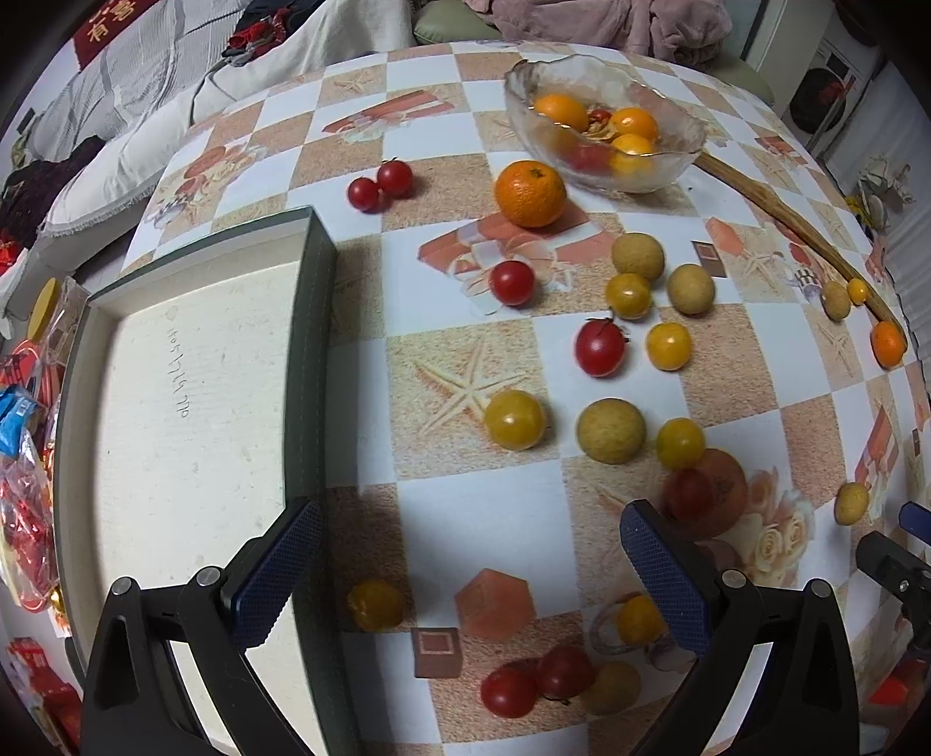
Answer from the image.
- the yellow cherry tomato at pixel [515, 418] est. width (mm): 23
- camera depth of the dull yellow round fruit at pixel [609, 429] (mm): 121
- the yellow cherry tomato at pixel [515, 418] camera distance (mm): 127
